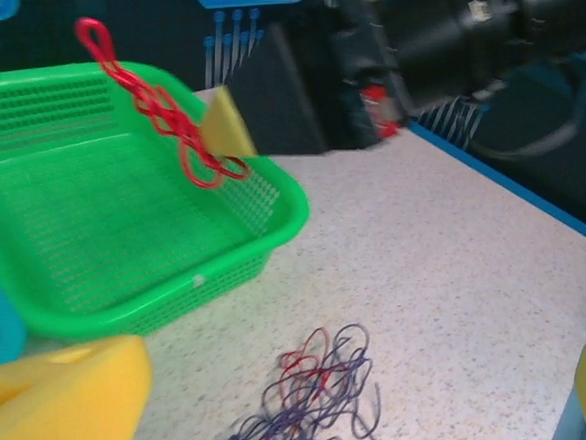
Operator: Along the gripper's axis, how far is the green basket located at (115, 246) ahead of the jaws? Answer in a sentence.
Robot: Projected onto the approach axis, the distance from the fingertips to the green basket comes to 31.0 cm.
Operator: From the jaws, how far left or right is the green basket? Answer in a sentence.
Robot: Laterally, the green basket lies away from the gripper tips by 26.1 cm to the left.
